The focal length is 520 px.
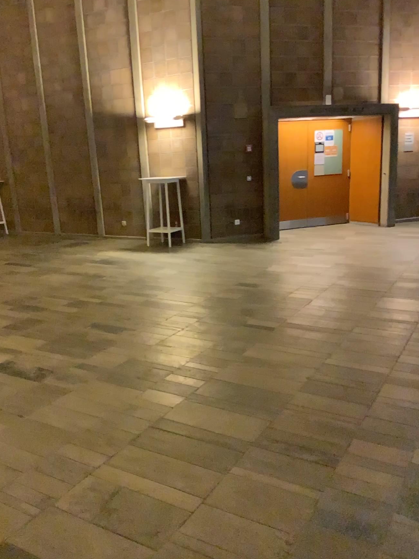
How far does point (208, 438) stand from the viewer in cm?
280

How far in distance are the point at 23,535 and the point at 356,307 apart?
361cm

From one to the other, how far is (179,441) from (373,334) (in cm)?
213

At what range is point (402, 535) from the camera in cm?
205

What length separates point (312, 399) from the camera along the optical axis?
10.5ft

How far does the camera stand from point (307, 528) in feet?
6.92

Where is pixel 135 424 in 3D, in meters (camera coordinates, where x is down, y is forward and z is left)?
(0.84, 2.98, 0.43)

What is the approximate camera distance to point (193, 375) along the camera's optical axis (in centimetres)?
361

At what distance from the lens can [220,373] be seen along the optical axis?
365 centimetres

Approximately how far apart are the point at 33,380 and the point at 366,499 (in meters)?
2.38

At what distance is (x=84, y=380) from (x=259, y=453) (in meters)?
1.48

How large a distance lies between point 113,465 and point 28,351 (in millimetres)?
1943

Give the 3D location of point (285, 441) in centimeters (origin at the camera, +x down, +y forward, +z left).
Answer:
(86, 275, -41)

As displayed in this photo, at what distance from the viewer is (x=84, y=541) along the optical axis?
6.84 feet

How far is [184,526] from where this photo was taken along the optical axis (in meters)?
2.15

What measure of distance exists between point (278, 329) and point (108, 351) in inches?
57.4

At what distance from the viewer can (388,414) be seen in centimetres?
299

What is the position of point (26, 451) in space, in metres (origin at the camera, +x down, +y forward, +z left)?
(0.92, 2.74, 0.98)
